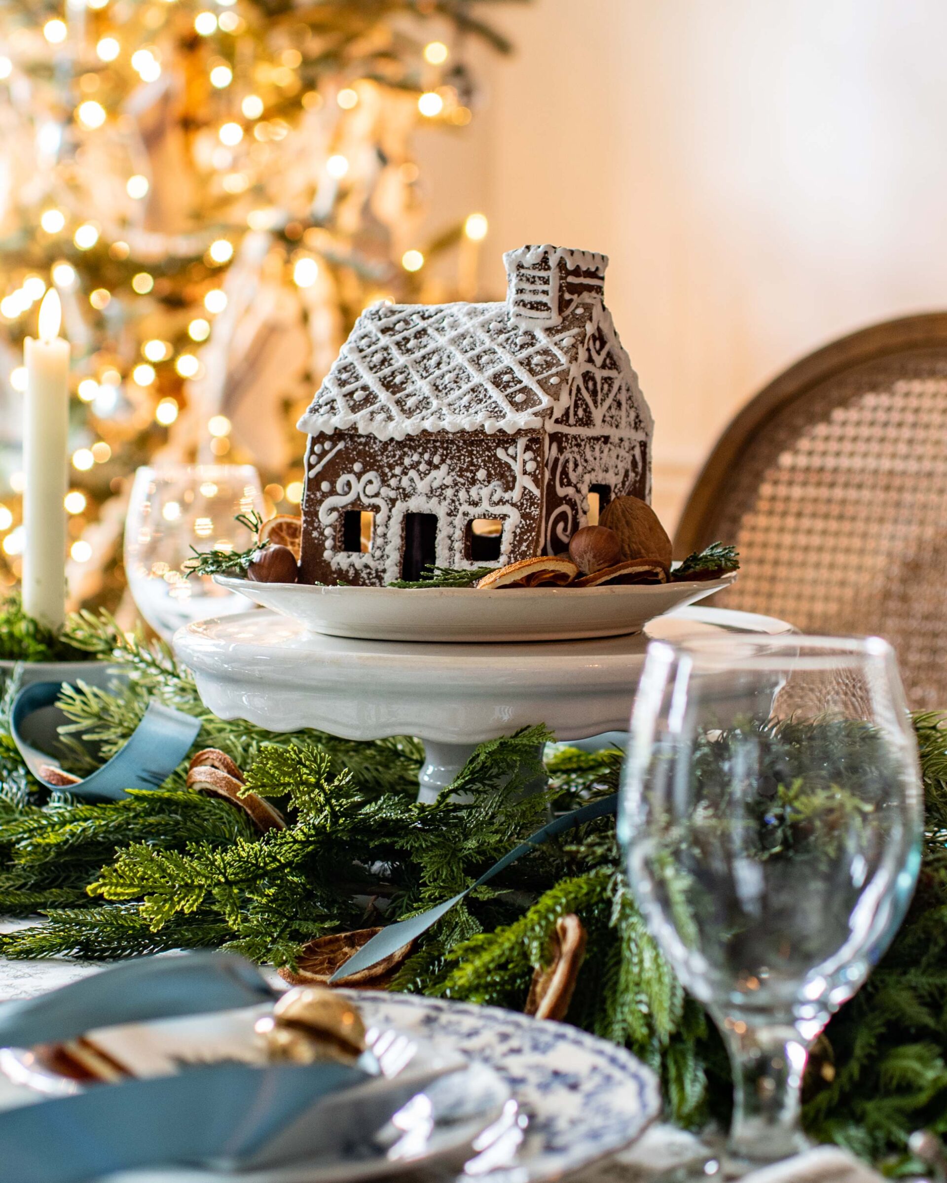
The blue satin ribbon located at (x=433, y=914) lies at roughly 82.4 cm from the camera.
The gingerbread house lies at roughly 100.6 cm from the camera.
The white taper candle lies at roughly 120.1 cm from the camera.
The white ceramic plate located at (x=474, y=608) lies at roughly 89.7 cm from the camera.
The clear wine glass located at (x=771, y=847) lies at roughly 64.7 cm from the camera.
The white pedestal cake stand lies at roughly 87.0 cm from the camera.
